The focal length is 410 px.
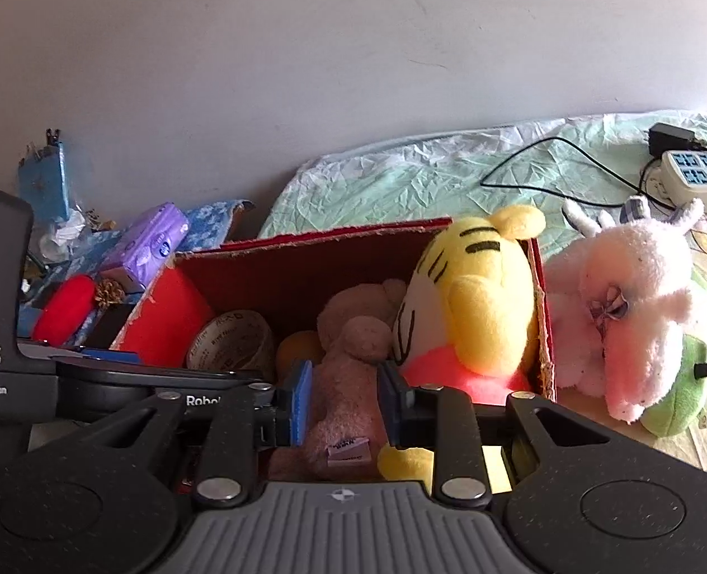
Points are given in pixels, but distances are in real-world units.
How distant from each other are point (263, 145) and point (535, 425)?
28.40 inches

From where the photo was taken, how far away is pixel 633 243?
0.649 ft

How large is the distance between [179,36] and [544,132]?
0.614m

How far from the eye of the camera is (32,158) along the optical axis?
76.6 cm

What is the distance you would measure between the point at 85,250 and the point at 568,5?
1041mm

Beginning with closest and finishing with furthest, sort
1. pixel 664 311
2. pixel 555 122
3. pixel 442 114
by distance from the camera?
1. pixel 664 311
2. pixel 555 122
3. pixel 442 114

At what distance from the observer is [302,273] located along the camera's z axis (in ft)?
1.025

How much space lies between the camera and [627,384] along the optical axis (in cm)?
18.6

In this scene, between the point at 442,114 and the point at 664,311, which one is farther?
the point at 442,114

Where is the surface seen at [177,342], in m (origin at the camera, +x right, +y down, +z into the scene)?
(-0.151, 0.049, 0.335)

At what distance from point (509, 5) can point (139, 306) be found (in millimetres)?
593

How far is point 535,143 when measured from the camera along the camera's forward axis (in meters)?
0.489

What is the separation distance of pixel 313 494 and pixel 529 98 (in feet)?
2.147

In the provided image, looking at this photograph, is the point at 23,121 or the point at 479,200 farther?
the point at 23,121

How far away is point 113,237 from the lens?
2.626ft

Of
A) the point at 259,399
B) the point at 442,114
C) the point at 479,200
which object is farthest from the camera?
the point at 442,114

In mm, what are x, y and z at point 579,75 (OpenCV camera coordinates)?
(348, -317, 508)

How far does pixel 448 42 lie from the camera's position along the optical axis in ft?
1.722

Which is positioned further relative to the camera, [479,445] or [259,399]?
[259,399]

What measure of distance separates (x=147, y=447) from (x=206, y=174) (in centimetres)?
79.4

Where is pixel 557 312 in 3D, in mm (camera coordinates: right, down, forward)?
(142, 19, 267)

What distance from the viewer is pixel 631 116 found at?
49.2cm

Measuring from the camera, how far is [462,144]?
1.916 feet
